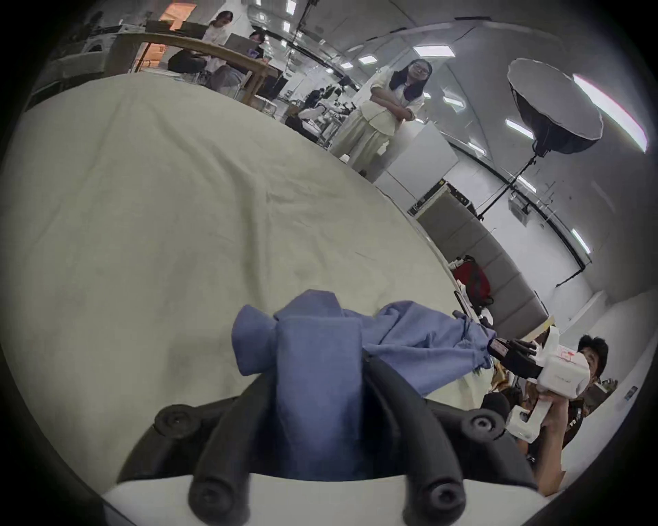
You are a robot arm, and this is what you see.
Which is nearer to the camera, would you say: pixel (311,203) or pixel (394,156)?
Pixel (311,203)
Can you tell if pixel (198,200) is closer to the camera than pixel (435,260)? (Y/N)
Y
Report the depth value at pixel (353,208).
46.2 centimetres
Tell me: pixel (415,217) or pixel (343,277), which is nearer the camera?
Pixel (343,277)
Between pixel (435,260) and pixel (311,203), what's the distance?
73.0 centimetres
